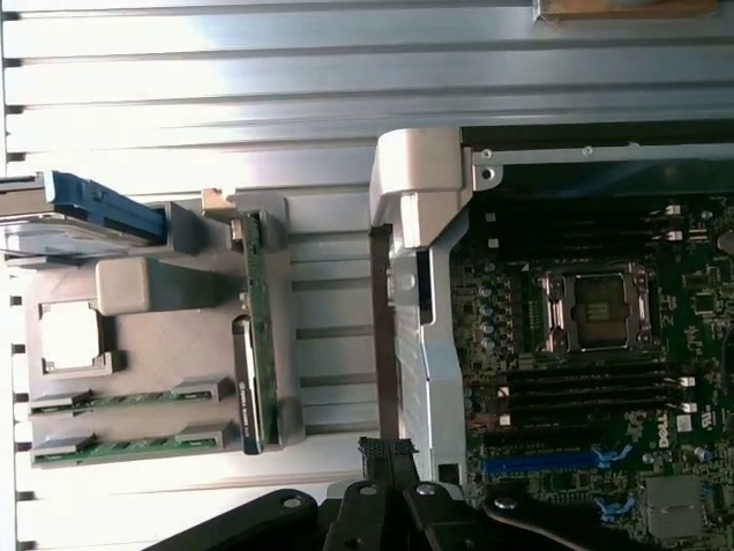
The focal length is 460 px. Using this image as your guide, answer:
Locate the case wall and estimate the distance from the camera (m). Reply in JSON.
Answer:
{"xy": [418, 181], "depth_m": 0.215}

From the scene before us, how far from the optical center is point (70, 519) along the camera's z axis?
0.365 metres

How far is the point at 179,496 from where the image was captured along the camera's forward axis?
0.367 m

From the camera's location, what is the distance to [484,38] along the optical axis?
0.396 m

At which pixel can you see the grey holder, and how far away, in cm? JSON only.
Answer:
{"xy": [147, 333], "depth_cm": 36.6}

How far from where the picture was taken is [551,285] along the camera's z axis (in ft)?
1.187

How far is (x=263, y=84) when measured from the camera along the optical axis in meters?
0.389

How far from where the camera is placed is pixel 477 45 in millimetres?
395

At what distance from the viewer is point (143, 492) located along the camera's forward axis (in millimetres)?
368

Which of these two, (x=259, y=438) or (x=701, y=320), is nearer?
(x=259, y=438)

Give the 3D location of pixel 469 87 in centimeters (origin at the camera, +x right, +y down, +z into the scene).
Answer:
(8.8, -16.3, 39.3)

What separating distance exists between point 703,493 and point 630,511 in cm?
5.8

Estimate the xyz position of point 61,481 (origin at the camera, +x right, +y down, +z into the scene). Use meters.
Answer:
(-0.250, 0.168, 0.366)

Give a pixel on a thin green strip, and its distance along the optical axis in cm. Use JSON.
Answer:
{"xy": [255, 320], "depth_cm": 30.2}

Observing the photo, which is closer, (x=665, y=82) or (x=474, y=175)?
(x=474, y=175)

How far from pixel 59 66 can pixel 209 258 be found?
0.212m

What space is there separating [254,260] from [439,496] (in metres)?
0.238

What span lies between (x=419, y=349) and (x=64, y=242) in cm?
23.8

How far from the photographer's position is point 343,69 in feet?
1.286
